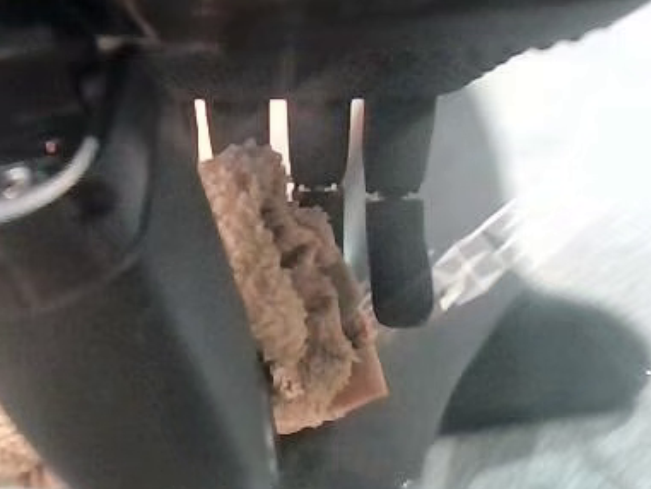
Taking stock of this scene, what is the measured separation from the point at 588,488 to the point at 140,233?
12.1 cm

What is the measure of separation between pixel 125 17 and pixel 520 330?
0.161 meters

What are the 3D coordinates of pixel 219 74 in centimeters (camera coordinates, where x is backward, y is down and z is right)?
(-6.8, -2.3, -1.4)

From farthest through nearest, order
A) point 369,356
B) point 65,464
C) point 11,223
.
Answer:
point 369,356
point 65,464
point 11,223

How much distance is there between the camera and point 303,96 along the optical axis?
7.9 centimetres

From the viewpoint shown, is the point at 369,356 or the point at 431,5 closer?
the point at 431,5

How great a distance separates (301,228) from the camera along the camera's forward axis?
0.112 meters

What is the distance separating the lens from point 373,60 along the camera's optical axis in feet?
0.220

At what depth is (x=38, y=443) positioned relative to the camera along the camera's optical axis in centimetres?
6.9

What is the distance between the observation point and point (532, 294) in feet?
0.609

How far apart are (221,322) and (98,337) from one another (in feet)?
0.067

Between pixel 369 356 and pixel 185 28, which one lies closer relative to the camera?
pixel 185 28

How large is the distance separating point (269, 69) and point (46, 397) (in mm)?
52

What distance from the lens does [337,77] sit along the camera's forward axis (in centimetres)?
7.2

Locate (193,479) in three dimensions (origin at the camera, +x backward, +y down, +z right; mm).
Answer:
(-81, 37, -21)

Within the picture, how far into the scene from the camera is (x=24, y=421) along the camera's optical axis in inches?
2.58

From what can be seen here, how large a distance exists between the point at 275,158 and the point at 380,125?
0.079 ft

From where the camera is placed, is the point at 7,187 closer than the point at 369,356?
Yes

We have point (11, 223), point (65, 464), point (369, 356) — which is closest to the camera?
point (11, 223)

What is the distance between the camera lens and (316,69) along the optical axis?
0.069 m

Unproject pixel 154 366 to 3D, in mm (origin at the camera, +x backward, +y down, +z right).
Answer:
(-66, 16, -22)

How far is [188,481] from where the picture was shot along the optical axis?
0.265 ft
